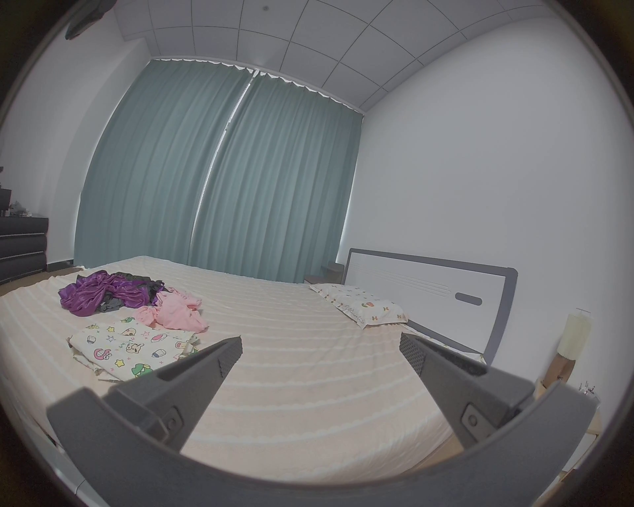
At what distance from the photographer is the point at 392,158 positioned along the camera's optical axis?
4.776 ft

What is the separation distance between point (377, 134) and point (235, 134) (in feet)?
5.310

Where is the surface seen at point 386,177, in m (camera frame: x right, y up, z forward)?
(0.673, 0.745, 1.504)

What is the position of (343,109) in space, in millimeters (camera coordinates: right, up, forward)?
(373, 2039, 1946)

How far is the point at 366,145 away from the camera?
189.9cm

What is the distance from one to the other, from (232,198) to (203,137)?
2.536 ft

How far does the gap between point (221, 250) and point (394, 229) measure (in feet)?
5.411

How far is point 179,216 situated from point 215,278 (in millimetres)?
866

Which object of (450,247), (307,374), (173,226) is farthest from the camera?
(173,226)

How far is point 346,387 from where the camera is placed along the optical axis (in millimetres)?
395

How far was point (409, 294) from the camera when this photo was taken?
106.0cm

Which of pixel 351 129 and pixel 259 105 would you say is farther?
pixel 351 129

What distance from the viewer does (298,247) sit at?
1.925 meters

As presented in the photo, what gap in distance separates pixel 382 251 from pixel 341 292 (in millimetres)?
525

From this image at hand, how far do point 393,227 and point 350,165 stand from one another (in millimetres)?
1185

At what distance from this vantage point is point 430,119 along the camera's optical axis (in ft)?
3.416

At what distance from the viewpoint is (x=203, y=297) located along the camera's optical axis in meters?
0.754

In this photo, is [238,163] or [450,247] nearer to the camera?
[450,247]

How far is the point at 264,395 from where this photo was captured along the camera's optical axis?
303mm

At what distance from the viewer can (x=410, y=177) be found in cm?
122.6

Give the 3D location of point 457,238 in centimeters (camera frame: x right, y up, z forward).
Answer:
(82.8, 9.1, 82.5)

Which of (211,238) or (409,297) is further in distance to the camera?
(211,238)

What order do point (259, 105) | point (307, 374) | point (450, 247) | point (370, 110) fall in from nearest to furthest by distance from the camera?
point (307, 374) → point (450, 247) → point (259, 105) → point (370, 110)
